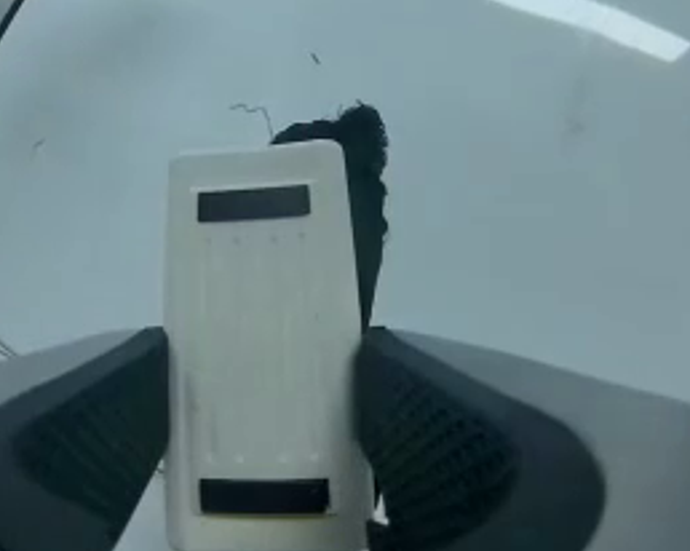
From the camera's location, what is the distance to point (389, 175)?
0.705 feet

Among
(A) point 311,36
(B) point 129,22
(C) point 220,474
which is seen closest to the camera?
(C) point 220,474

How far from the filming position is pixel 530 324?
0.196 metres

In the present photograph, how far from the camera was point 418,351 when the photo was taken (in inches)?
3.66

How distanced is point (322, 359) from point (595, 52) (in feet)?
0.746

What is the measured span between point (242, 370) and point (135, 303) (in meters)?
0.166

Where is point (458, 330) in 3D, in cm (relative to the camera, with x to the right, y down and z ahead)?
(5.4, 2.7, 20.2)

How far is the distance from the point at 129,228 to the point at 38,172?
0.123 metres

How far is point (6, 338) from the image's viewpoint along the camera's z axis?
252mm

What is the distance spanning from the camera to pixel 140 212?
9.54 inches

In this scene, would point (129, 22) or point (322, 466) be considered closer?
point (322, 466)

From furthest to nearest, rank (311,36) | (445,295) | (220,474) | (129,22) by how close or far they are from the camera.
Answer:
(129,22), (311,36), (445,295), (220,474)

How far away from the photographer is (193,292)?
10.2cm

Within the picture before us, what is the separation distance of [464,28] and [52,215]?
32.2cm

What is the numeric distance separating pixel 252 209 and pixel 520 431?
7.6cm

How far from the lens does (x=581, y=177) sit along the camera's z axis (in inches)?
7.74

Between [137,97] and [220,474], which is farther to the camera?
[137,97]

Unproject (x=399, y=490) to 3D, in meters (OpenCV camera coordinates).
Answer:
(0.013, 0.048, 0.092)

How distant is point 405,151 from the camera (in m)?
0.215

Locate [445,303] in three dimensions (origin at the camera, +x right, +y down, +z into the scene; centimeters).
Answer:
(4.8, 1.4, 20.4)

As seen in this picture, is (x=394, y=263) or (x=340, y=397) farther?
(x=394, y=263)

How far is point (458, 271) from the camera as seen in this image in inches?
8.05

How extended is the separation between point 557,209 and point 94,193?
0.291 metres
